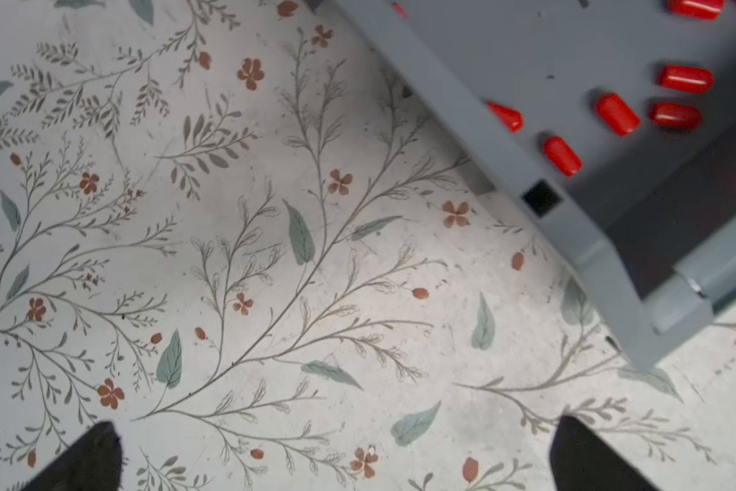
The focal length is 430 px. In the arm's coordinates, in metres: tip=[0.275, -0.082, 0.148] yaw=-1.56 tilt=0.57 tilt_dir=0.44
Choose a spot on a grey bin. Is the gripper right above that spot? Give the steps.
Grey bin: pixel (541, 26)
Spot straight below the gripper: (396, 310)
Gap right in the image ≈ 0.070 m
Gap up in the image ≈ 0.131 m
Image right, in the arm's axes = (cos(yaw), sin(yaw)) = (cos(-1.56), sin(-1.56)) = (0.011, -1.000)
Image up, in the arm's axes = (-sin(yaw), cos(yaw)) = (1.000, 0.011)
Move = gap right × image right + gap up × image up = 0.070 × (0.011, -1.000) + 0.131 × (1.000, 0.011) = (0.132, -0.069) m
Target = tip + move = (0.275, -0.082) + (0.132, -0.069) = (0.407, -0.151) m
Length of the move = √(0.132² + (-0.069)²) = 0.149 m
Lined up (within 0.02 m)? 0.149 ≥ 0.02, so no
